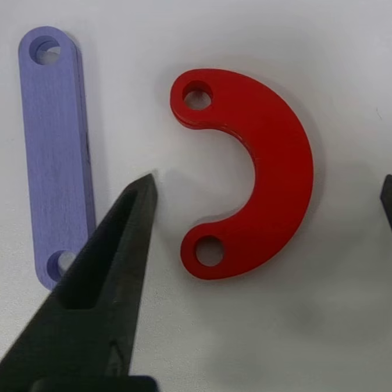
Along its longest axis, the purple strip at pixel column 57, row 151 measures 2.9 inches.
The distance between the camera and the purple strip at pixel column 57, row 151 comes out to 4.7 inches.
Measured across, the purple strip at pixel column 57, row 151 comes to 0.7 inches.
